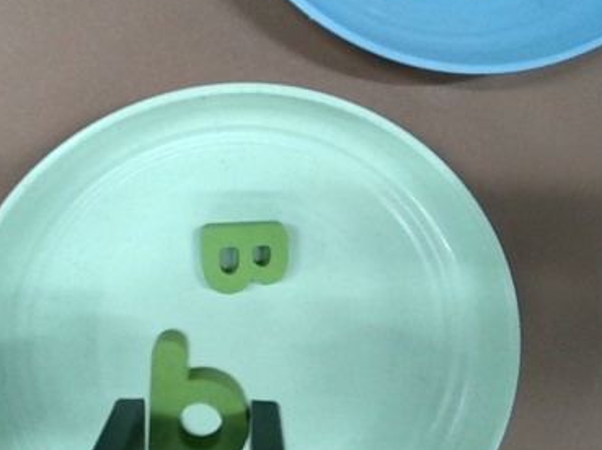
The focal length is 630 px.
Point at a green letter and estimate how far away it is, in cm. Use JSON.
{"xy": [181, 385], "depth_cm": 15.3}
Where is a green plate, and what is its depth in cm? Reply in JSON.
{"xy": [312, 268], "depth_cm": 23.4}
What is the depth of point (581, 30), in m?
0.214
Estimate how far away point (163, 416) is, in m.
0.153
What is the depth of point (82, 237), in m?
0.223
